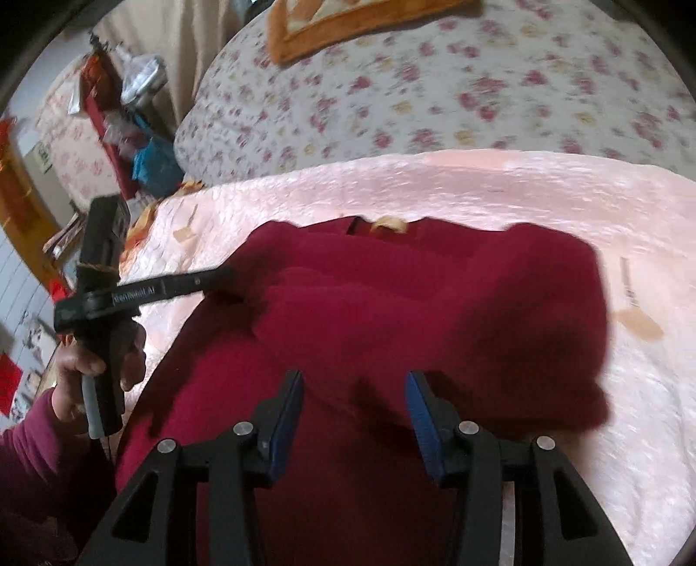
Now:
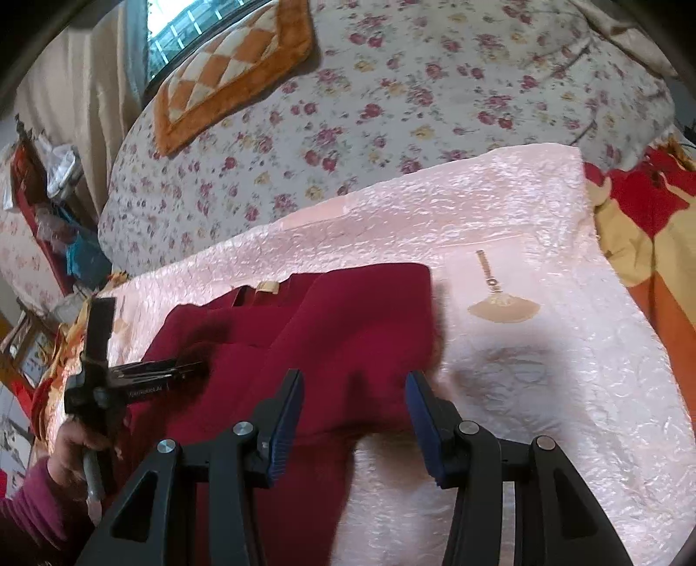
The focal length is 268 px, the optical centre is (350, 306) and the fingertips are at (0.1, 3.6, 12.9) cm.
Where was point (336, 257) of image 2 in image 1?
[481, 213]
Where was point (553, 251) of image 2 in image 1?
[681, 286]
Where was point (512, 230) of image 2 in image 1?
[653, 249]
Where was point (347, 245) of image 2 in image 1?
[498, 204]
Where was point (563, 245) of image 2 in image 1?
[690, 284]
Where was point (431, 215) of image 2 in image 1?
[591, 205]
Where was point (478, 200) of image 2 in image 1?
[633, 208]
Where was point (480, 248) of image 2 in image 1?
[624, 255]
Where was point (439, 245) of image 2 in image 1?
[590, 237]
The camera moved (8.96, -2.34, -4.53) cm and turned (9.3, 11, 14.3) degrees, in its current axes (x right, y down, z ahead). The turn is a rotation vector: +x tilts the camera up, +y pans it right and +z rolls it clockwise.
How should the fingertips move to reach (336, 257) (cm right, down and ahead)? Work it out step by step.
Same point in image 1: (481, 213)
Lens distortion: too large to triangulate
Depth by eye ~ 35.3 cm
Right of the camera ~ -1.9 cm
Down from the camera ~ -6.6 cm
Offset = (right, down, depth) - fingertips = (-1.9, -6.6, 35.3) - (0.1, 3.6, 12.9) = (-2.0, -10.2, 22.4) cm
Would closing now pinch that exact spot? no
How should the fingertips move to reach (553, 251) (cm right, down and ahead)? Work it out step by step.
Same point in image 1: (681, 286)
Lens distortion: too large to triangulate
Depth by eye ~ 22.1 cm
Right of the camera ~ 21.7 cm
Down from the camera ~ -5.9 cm
Offset = (right, down, depth) - fingertips = (21.7, -5.9, 22.1) - (0.1, 3.6, 12.9) = (21.6, -9.5, 9.2) cm
Would closing now pinch that exact spot? no
